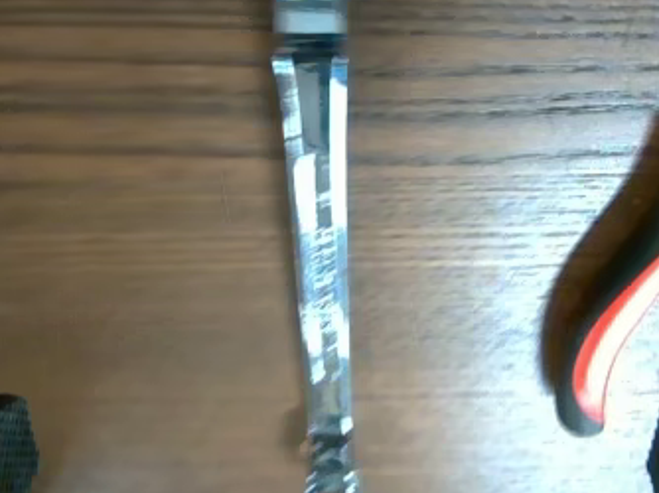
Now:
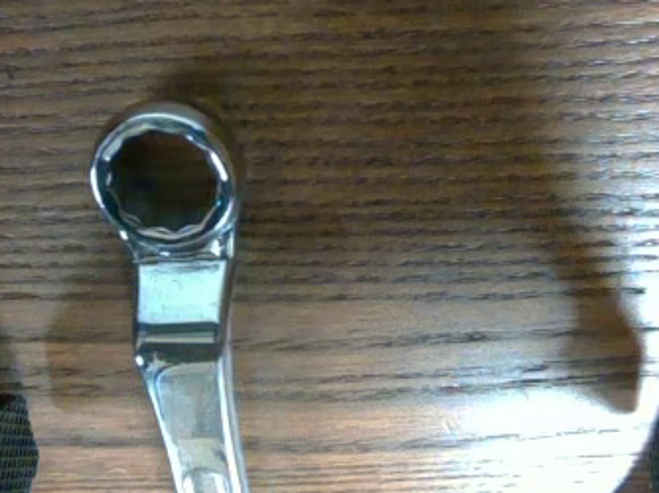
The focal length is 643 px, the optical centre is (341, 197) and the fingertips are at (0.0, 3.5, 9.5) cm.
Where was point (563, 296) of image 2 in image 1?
[586, 37]
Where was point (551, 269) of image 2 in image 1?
[579, 14]
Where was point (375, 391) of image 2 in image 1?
[439, 113]
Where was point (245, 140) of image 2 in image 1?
out of view
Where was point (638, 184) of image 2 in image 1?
out of view
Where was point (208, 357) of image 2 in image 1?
[327, 59]
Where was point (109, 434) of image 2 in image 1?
[231, 148]
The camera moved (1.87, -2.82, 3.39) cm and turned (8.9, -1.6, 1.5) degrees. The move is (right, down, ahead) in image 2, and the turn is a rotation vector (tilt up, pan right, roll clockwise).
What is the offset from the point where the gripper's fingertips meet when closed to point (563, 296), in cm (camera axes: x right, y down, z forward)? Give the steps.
In image 1: (586, 37)
Lens distortion: small
Without the rotation = (586, 37) rotated by (-8.9, 1.6, -1.5) degrees = (597, 132)
Parallax in y = 132 - 296 = -164 px
Pixels from centre = 132 - 197 = -65 px
Depth = (focal length * move down - pixels from centre * move ahead) / parallax = (643 * (-2.82) - (-65) * 3.39) / (-164) = (-1813.26 - (-220.35)) / (-164) = -1592.91 / (-164) = 9.7 cm
Right of the camera = (x - centre x) * depth / focal length = (563 - 341) * 9.7 / 643 = 3.3 cm
Down from the camera = (y - centre y) * depth / focal length = (296 - 197) * 9.7 / 643 = 1.5 cm
From the fingertips = (right, down, depth) - fingertips = (3.3, 1.5, 9.7) - (0.0, 3.5, 9.5) = (3.3, -2.0, 0.2) cm
Between the fingers? maybe
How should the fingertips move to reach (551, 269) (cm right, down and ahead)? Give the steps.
In image 1: (579, 14)
Lens distortion: small
Without the rotation = (579, 14) rotated by (-8.9, 1.6, -1.5) degrees = (588, 111)
Parallax in y = 111 - 269 = -158 px
Pixels from centre = 111 - 197 = -86 px
Depth = (focal length * move down - pixels from centre * move ahead) / parallax = (643 * (-2.82) - (-86) * 3.39) / (-158) = (-1813.26 - (-291.54)) / (-158) = -1521.72 / (-158) = 9.6 cm
Right of the camera = (x - centre x) * depth / focal length = (551 - 341) * 9.6 / 643 = 3.1 cm
Down from the camera = (y - centre y) * depth / focal length = (269 - 197) * 9.6 / 643 = 1.1 cm
From the fingertips = (right, down, depth) - fingertips = (3.1, 1.1, 9.6) - (0.0, 3.5, 9.5) = (3.1, -2.4, 0.1) cm
Between the fingers? no
